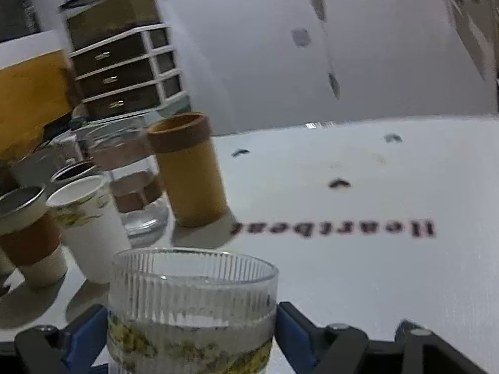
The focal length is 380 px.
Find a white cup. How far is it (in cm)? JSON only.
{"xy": [83, 206], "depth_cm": 34.1}
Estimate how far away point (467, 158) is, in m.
0.41
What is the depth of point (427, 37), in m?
0.92
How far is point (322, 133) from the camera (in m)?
0.62
